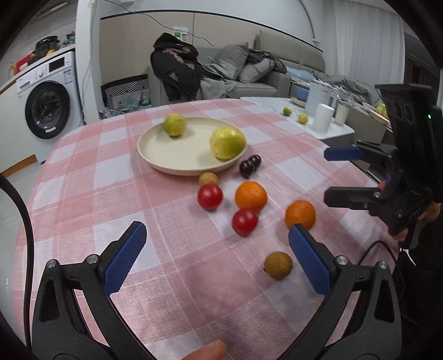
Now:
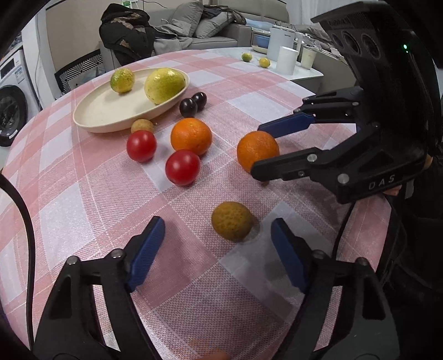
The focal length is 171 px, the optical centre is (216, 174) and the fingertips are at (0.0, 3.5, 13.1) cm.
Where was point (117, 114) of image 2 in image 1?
[182, 159]
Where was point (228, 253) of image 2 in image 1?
[271, 287]
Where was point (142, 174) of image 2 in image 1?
[207, 220]
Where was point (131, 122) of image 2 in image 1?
[200, 173]
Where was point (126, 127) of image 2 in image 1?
[192, 175]
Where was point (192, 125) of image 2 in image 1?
[255, 189]
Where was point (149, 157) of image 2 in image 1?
[215, 208]
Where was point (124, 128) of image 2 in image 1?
[189, 174]
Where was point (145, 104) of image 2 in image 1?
[207, 155]
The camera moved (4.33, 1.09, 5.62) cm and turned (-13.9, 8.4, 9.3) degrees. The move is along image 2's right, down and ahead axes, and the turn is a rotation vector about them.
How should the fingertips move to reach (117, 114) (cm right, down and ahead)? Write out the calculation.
In image 1: (182, 159)
Lens distortion: too large to triangulate
Estimated depth ≈ 25.3 cm
Right of the camera ≈ -17.7 cm
Down from the camera ≈ -10.8 cm
From the fingertips = (right, down, depth) - fingertips = (-17.7, -10.8, 25.3) - (0.0, 3.5, 13.1) = (-17.7, -14.3, 12.2) cm
Between the fingers? no
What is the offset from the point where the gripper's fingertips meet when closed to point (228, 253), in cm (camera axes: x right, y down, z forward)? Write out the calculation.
In image 1: (271, 287)
Lens distortion: too large to triangulate
Estimated depth ≈ 13.2 cm
Right of the camera ≈ 1.0 cm
Down from the camera ≈ 6.6 cm
From the fingertips = (right, down, depth) - fingertips = (1.0, 6.6, 13.2) - (0.0, 3.5, 13.1) = (1.0, 3.1, 0.1) cm
Between the fingers? no
